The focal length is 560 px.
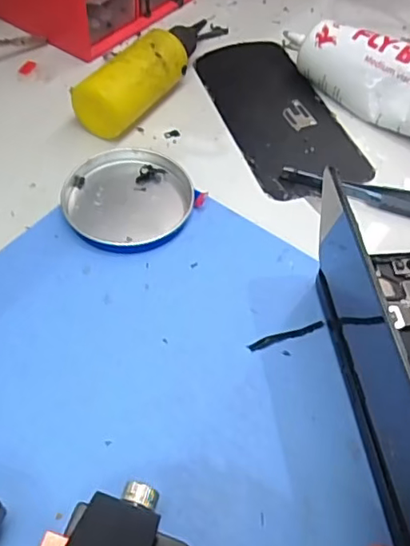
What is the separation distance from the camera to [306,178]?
30.5 centimetres

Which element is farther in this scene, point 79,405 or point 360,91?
point 360,91

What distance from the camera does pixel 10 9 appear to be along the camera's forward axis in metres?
0.39

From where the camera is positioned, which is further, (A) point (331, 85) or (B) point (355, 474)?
(A) point (331, 85)

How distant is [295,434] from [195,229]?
10.6 cm

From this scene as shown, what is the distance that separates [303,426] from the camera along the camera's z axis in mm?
224

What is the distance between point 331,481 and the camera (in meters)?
0.21

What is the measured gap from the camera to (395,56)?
0.33m

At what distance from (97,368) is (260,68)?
240 millimetres

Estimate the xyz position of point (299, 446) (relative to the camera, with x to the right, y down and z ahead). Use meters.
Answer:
(0.035, 0.065, 0.219)

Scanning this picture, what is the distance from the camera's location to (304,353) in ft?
0.79

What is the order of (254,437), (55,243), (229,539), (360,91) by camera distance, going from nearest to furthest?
1. (229,539)
2. (254,437)
3. (55,243)
4. (360,91)

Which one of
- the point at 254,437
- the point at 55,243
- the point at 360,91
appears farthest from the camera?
the point at 360,91

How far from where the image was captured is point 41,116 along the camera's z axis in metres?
0.34

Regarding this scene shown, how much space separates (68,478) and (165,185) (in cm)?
15.1

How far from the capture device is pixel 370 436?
0.22 metres

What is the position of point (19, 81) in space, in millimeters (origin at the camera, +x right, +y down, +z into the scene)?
(-125, -129, 359)

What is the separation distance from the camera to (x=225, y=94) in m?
0.35

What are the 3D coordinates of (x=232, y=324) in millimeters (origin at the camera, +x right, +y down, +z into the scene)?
(12, 22, 248)

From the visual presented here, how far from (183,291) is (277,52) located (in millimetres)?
223

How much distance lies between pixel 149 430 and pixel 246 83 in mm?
237

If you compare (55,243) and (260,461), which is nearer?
(260,461)
